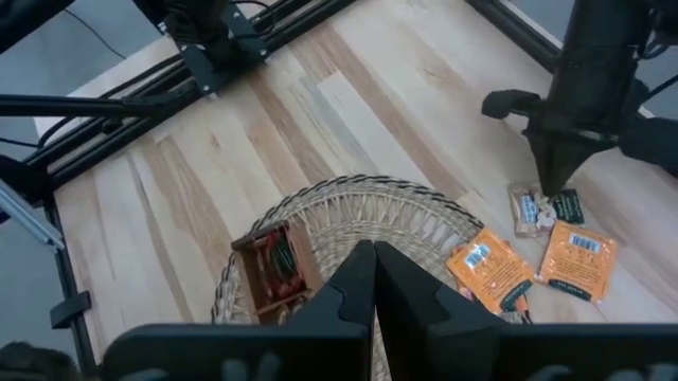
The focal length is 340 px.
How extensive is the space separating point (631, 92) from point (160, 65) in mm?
663

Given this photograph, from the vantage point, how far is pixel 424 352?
2.36 inches

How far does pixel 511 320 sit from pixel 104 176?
0.613m

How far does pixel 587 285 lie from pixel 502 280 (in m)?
0.090

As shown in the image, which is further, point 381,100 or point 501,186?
point 381,100

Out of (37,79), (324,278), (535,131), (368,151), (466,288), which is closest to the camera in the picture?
(535,131)

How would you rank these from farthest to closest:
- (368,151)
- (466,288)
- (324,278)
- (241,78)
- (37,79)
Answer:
(37,79) → (241,78) → (368,151) → (324,278) → (466,288)

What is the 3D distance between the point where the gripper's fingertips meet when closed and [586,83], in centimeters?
31.6

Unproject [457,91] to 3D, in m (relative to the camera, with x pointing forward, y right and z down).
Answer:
(0.480, 0.164, -0.141)

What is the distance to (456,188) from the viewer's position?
43.4cm

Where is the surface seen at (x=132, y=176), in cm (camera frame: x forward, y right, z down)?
(53.6, -32.5, -2.5)

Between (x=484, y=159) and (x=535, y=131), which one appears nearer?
(x=535, y=131)

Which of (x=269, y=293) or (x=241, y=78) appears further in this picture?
(x=241, y=78)

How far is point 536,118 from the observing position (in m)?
0.355

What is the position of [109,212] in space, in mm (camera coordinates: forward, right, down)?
(521, -352, 30)

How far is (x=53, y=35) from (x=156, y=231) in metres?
2.231

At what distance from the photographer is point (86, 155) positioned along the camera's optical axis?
55.3cm

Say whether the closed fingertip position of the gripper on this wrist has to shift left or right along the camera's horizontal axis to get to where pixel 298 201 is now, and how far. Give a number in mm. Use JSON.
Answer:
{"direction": "left", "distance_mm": 67}

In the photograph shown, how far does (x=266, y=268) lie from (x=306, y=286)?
53 millimetres

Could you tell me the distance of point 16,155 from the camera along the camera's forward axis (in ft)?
1.771

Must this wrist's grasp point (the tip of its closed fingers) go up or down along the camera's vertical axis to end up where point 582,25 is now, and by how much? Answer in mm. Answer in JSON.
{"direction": "up", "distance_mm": 166}

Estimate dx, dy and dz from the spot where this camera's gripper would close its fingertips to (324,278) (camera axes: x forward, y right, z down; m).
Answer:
(0.313, -0.029, 0.088)

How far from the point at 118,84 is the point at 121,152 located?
0.144 metres

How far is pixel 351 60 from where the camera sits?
20.97 inches

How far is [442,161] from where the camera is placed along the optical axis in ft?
1.477

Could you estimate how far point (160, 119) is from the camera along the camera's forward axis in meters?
0.557

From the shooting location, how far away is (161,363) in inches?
1.45
